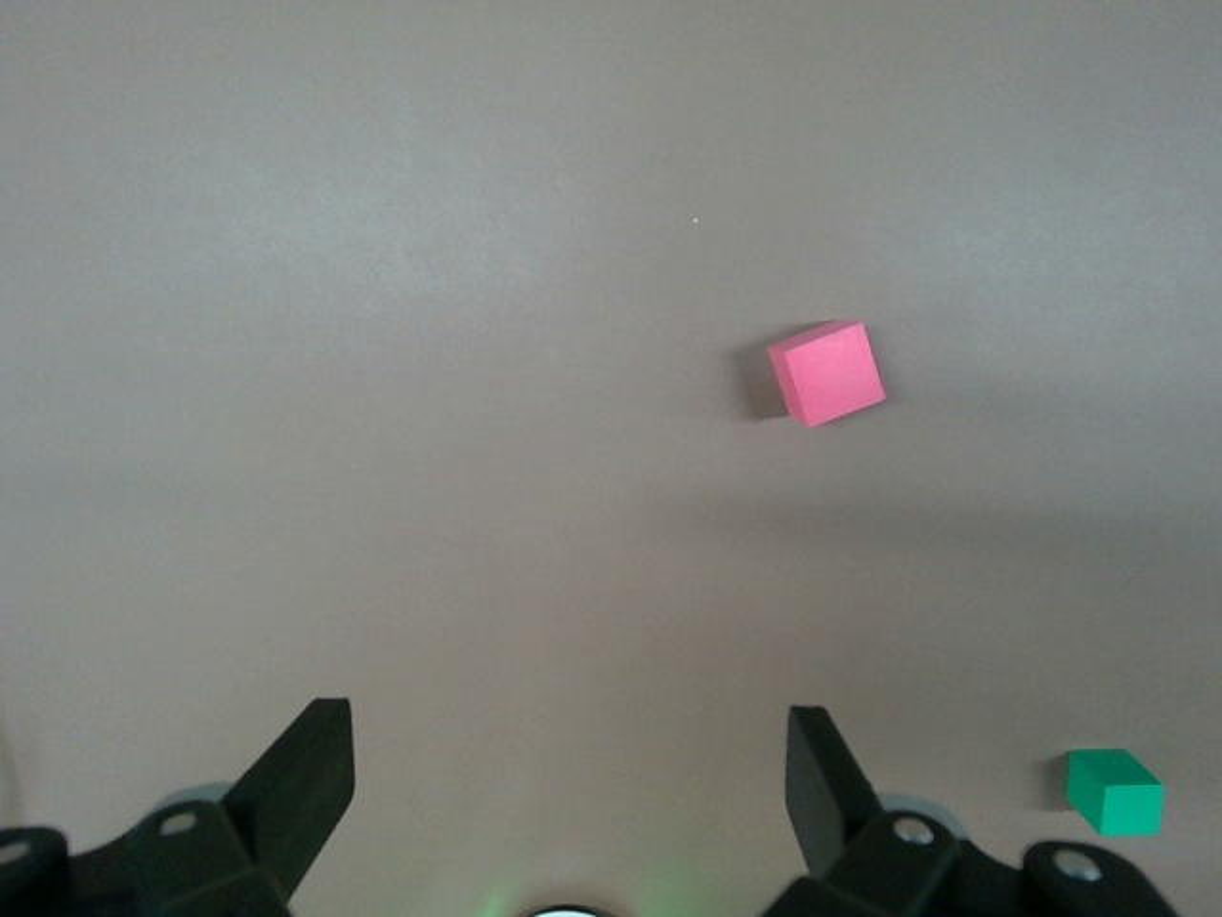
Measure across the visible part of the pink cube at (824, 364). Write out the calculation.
Real size ≈ 6.7 cm
Endpoints: (813, 329), (842, 416)
Size in the image = √((842 - 813)² + (416 - 329)²) = 92 px
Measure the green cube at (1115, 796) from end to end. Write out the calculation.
Real size ≈ 7.1 cm
Endpoints: (1115, 749), (1115, 835)
Size in the image = 835 - 749 = 86 px
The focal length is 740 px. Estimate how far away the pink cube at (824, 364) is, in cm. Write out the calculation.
Distance from the camera = focal length × real size / size in the image = 740 × 6.7 / 92 = 53.9 cm
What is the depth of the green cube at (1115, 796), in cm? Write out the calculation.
Distance from the camera = focal length × real size / size in the image = 740 × 7.1 / 86 = 61.1 cm
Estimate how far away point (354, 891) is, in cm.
70.3
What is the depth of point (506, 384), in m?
0.595
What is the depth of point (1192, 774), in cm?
66.9
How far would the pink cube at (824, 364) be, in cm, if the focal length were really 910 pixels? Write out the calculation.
Distance from the camera = focal length × real size / size in the image = 910 × 6.7 / 92 = 66.3 cm
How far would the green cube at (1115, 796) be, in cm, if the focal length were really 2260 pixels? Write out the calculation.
Distance from the camera = focal length × real size / size in the image = 2260 × 7.1 / 86 = 186.6 cm
